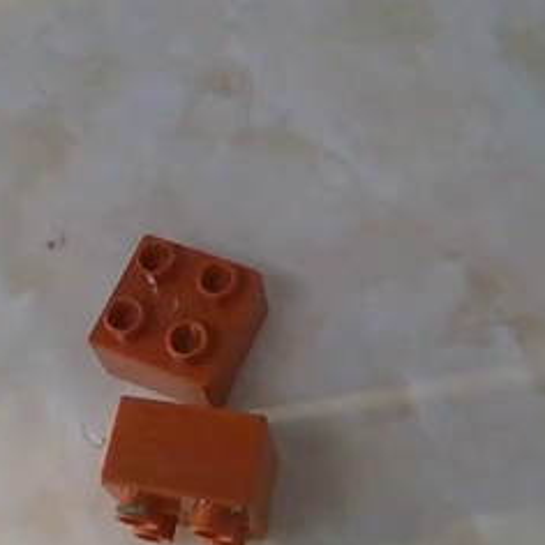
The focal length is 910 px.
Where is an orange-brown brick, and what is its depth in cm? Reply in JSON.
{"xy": [181, 463], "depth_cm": 18.3}
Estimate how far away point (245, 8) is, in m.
0.275
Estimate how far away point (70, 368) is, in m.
0.231
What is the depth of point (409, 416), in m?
0.214
